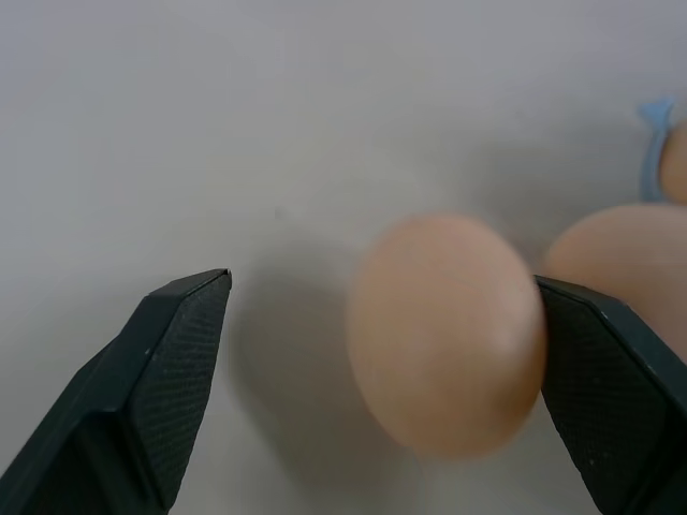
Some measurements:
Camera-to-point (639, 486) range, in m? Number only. 0.062
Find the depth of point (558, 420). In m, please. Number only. 0.083
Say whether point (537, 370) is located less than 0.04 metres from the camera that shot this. No.
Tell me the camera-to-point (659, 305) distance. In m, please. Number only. 0.085
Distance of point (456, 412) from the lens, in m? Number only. 0.074
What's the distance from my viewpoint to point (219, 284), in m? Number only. 0.094
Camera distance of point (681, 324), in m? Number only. 0.082
